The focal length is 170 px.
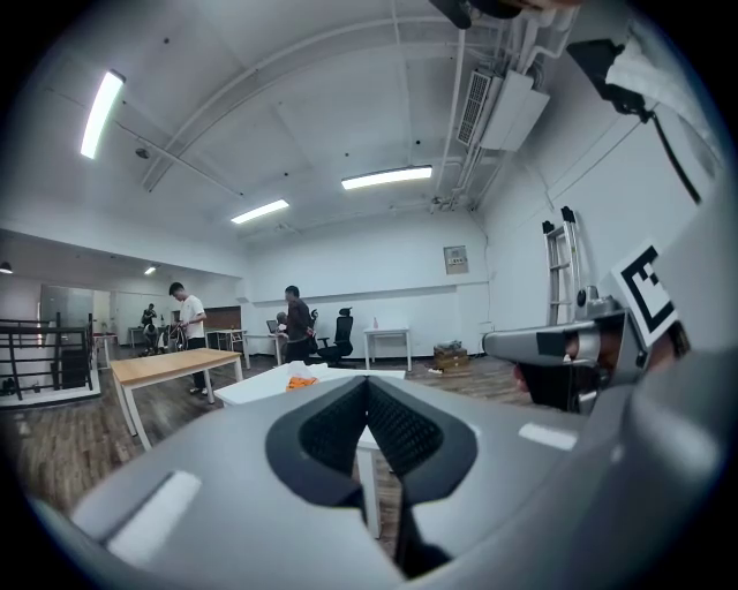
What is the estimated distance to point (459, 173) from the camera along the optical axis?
214.6cm

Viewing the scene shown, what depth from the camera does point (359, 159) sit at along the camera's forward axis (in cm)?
210.0

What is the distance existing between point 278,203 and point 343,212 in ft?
4.042

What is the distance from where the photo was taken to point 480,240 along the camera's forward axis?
2.763m

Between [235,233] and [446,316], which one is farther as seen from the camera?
[235,233]

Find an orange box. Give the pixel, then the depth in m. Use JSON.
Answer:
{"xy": [302, 380], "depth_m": 0.732}

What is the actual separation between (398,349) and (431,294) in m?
1.171

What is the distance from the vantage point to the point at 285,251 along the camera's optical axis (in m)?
3.638

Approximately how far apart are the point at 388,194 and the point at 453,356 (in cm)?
297.9

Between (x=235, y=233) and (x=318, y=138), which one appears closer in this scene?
(x=318, y=138)

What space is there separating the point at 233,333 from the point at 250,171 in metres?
3.604

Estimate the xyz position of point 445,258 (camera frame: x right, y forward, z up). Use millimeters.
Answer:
(1434, 2906, 605)

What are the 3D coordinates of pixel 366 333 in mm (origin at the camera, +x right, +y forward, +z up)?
(19, 2738, -656)

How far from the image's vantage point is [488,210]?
2.422m

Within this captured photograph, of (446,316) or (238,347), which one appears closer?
(446,316)

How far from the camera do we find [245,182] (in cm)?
217.3

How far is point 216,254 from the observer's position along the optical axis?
2.890 meters

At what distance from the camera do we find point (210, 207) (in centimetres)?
248.0
